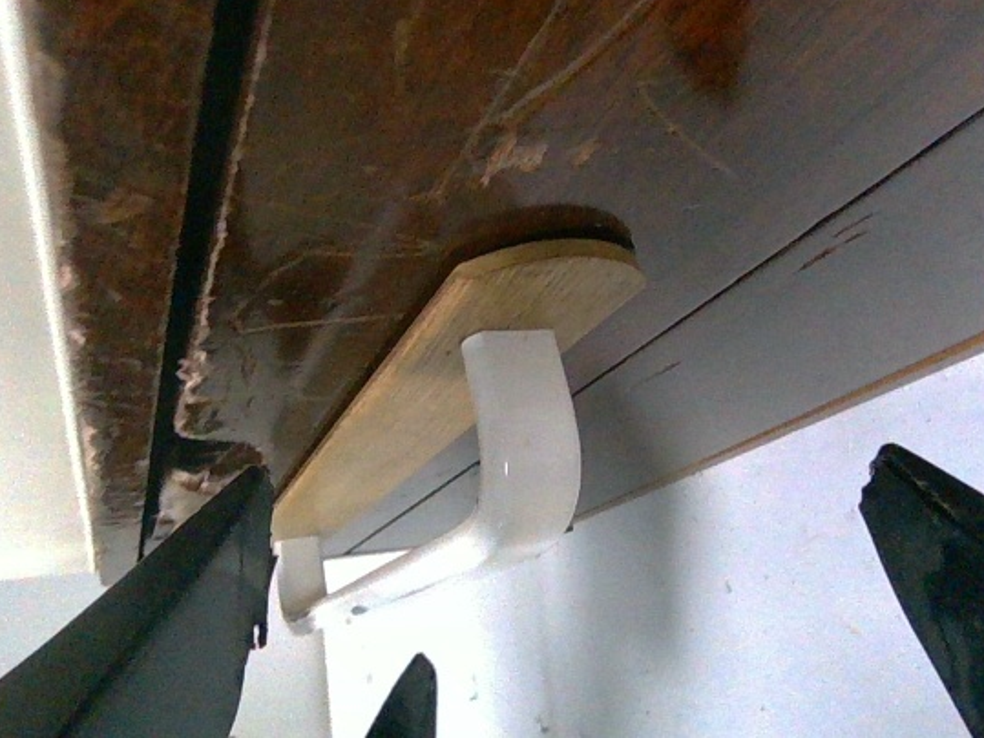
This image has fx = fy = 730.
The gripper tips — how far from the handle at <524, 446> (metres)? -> 0.009 m.
